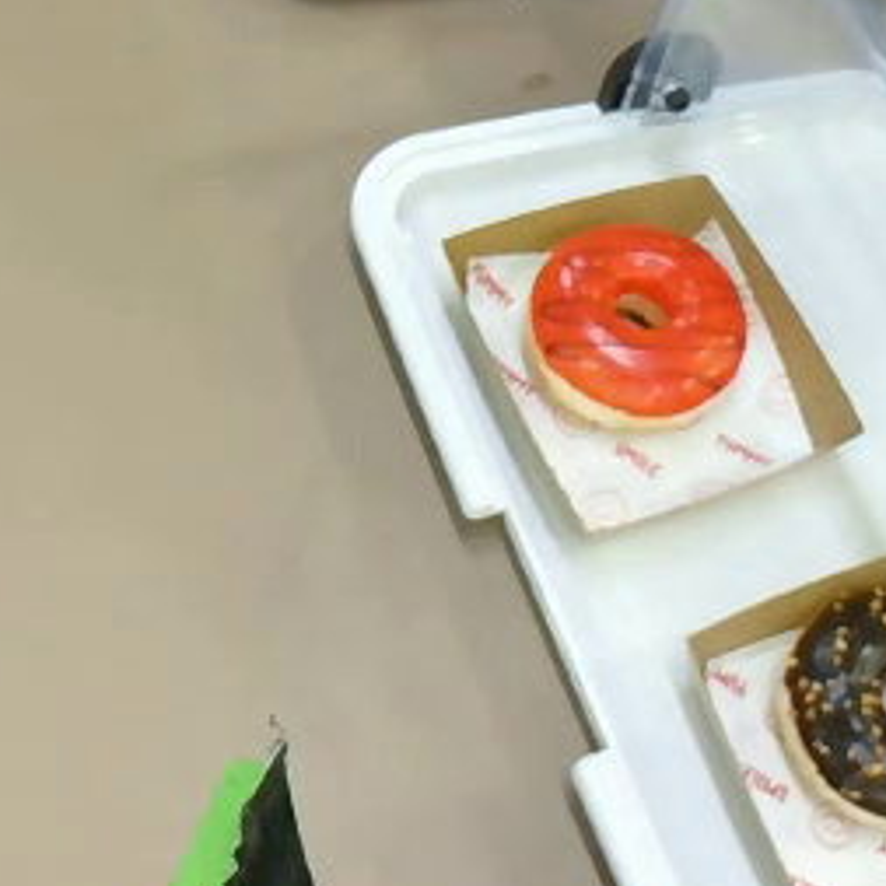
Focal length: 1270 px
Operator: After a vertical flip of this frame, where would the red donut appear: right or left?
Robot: Right.
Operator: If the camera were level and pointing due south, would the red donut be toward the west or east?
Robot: West.
